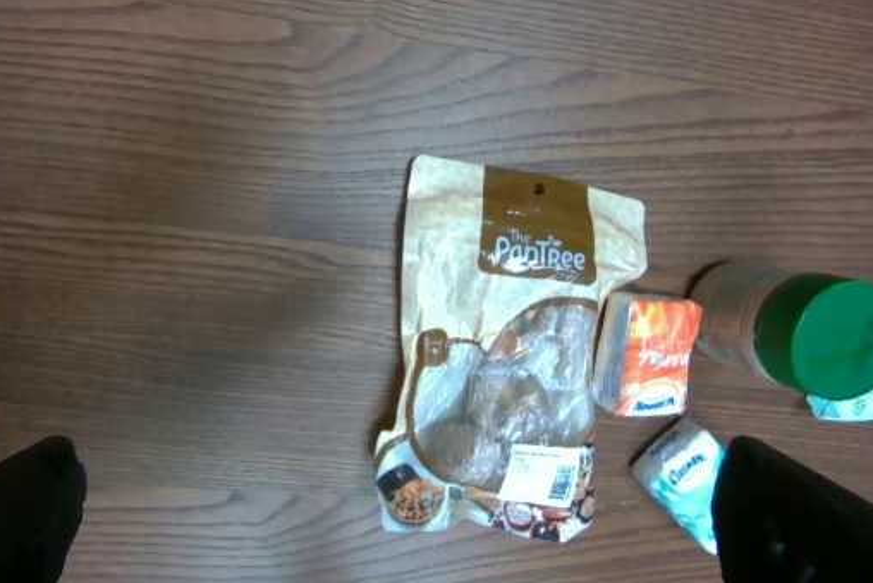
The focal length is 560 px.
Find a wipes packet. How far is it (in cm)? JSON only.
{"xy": [676, 470], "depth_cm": 35.6}
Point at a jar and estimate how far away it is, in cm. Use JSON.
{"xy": [805, 327], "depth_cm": 28.6}
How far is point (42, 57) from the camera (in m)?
0.30
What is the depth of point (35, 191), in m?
0.31
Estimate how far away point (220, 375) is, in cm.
33.8
